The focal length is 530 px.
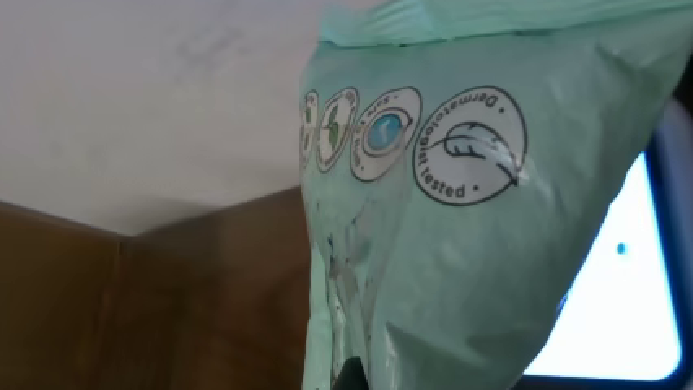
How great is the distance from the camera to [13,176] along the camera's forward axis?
2.118 feet

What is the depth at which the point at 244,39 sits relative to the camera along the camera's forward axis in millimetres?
282

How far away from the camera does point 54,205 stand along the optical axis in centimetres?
75.5

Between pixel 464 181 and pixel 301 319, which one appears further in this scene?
pixel 301 319

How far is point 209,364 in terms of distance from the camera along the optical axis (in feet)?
1.605

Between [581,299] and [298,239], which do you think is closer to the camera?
[581,299]

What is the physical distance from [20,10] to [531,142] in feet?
1.054

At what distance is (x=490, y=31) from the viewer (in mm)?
97

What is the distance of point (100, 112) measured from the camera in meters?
0.418

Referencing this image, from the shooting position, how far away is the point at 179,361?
1.782 ft

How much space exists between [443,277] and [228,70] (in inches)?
10.63

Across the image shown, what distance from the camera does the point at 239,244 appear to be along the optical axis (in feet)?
1.728

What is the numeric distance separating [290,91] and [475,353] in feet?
0.893

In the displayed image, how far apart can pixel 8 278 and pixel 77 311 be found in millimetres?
98

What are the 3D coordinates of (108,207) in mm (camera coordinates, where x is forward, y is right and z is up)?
(696, -298, -16)

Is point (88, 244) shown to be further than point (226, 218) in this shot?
Yes

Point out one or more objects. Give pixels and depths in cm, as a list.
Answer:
- green pouch [485, 210]: 7.3 cm

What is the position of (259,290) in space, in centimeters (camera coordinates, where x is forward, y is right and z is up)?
(46.2, -7.4, -8.2)
